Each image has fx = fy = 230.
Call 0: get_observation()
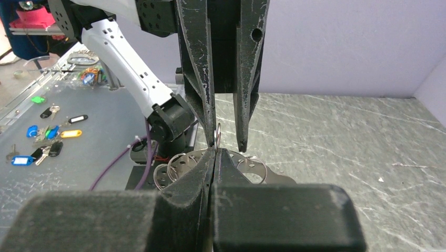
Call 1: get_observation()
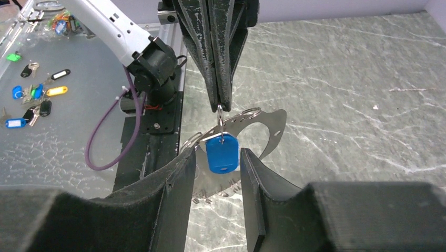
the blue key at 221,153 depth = 15 cm
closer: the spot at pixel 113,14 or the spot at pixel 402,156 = The spot at pixel 113,14
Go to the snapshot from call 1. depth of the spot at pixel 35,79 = 60 cm
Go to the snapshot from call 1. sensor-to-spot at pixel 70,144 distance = 49 cm
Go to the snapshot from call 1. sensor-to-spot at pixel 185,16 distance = 13 cm
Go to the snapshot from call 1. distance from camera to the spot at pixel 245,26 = 18 cm
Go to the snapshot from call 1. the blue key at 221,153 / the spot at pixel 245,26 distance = 10 cm
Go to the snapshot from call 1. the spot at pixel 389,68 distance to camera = 56 cm
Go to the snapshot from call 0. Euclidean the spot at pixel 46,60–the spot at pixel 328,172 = 151 cm
